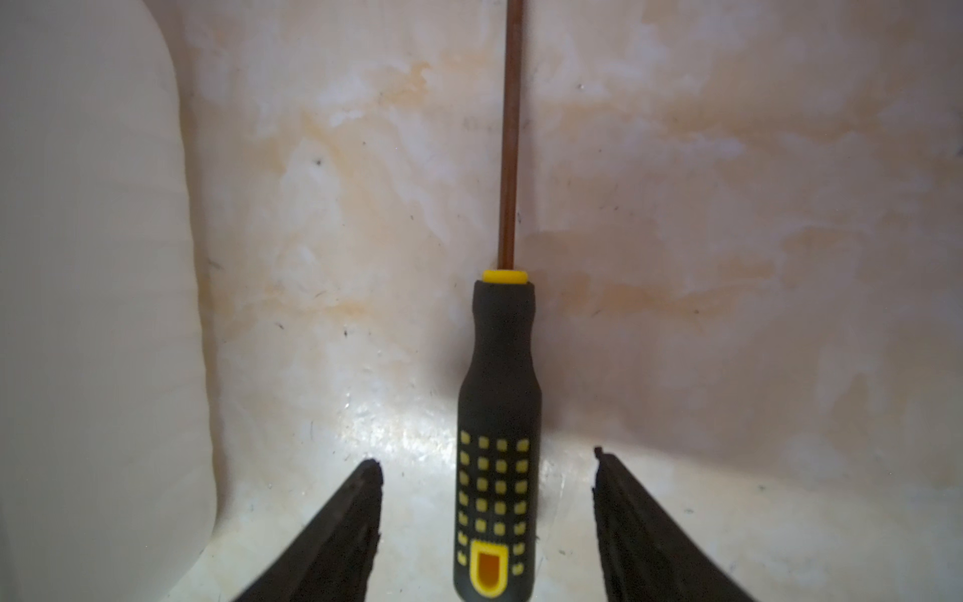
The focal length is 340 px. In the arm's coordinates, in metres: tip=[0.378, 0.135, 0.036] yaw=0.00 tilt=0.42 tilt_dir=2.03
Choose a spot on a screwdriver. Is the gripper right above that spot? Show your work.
Screwdriver: at (498, 417)
Spot straight below the gripper: (480, 491)
Error right in the image ≈ 0.005 m
Error up in the image ≈ 0.020 m
Image right, in the arm's axes = (cos(yaw), sin(yaw)) = (cos(0.00), sin(0.00)) = (1.000, 0.000)
Image up, in the arm's axes = (-sin(yaw), cos(yaw)) = (0.000, 1.000)
Move = error right × image right + error up × image up = 0.005 × (1.000, 0.000) + 0.020 × (0.000, 1.000) = (0.005, 0.020) m
Target = tip + move = (0.378, 0.135) + (0.005, 0.020) = (0.383, 0.155) m
Distance to move = √(0.005² + 0.020²) = 0.021 m
Lined up (within 0.02 m)? 0.021 ≥ 0.02, so no
